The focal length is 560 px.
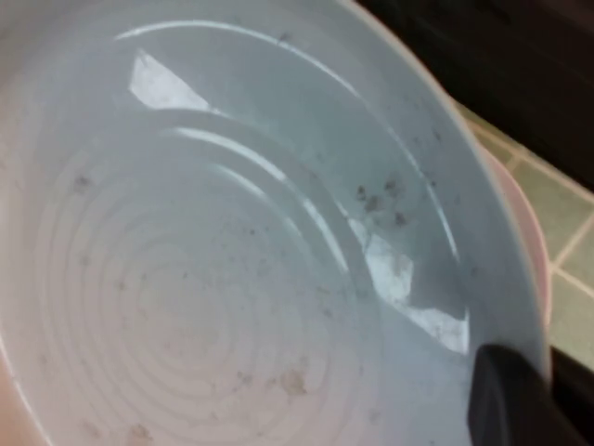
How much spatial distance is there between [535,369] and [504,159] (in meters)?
0.241

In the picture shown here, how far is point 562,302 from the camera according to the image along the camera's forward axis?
0.300 metres

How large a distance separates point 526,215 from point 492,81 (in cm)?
7.9

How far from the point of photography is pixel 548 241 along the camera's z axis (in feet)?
1.011

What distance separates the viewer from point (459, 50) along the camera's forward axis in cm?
31.0

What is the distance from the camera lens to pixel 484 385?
0.105m

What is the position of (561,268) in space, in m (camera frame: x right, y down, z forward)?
(0.146, 0.021, 0.304)

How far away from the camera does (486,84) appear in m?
0.310

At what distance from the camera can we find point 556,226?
309 mm

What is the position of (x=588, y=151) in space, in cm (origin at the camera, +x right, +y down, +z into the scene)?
(15.6, -4.0, 29.4)

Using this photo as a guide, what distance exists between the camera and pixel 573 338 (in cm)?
29.6

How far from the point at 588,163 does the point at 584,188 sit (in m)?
0.018

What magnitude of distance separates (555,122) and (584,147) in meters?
0.019

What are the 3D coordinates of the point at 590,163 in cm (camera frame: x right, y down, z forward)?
(15.8, -3.5, 29.6)

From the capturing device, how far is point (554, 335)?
0.977 feet

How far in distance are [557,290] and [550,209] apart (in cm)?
4.4

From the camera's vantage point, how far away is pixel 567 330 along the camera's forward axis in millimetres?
297
